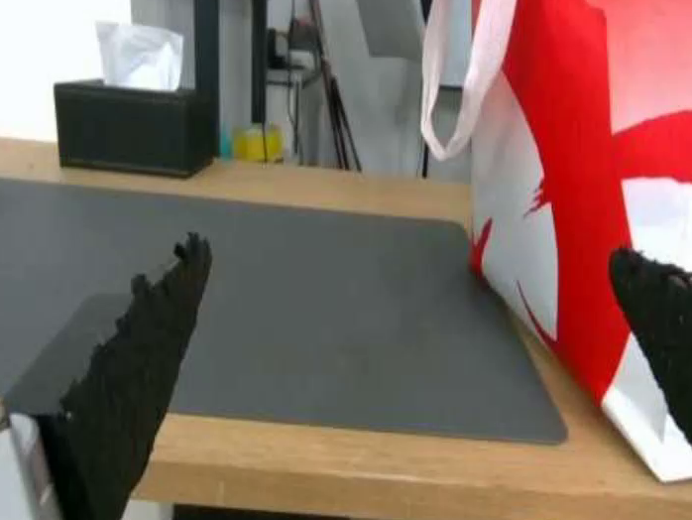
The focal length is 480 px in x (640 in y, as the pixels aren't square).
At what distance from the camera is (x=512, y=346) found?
1.277 feet

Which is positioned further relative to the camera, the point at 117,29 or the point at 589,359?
the point at 117,29

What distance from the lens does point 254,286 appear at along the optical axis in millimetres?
457

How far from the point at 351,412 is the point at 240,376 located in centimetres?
8.2

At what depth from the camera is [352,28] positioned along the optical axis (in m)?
2.874

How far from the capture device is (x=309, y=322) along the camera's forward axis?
407 mm

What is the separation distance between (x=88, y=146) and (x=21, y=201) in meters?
0.162

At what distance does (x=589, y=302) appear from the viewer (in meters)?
0.295

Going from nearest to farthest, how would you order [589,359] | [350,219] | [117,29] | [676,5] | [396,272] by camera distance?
[676,5] < [589,359] < [396,272] < [350,219] < [117,29]

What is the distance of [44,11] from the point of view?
0.863m

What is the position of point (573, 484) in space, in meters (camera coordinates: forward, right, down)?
(0.271, 0.132, 0.098)

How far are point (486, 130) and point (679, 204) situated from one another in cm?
14.8

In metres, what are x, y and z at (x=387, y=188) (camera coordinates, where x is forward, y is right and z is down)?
(0.792, 0.069, -0.088)

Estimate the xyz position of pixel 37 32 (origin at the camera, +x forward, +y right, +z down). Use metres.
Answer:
(0.871, -0.545, -0.302)

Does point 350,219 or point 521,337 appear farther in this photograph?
point 350,219

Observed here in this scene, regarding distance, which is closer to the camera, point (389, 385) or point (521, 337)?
point (389, 385)

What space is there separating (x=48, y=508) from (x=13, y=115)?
1034 millimetres

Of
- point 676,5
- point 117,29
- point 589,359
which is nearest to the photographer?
point 676,5

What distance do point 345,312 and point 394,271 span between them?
3.91 inches

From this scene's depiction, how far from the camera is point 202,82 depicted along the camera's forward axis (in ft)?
3.280

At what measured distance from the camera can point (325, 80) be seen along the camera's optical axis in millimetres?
2628

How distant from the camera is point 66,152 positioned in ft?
2.475

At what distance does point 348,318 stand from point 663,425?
238mm
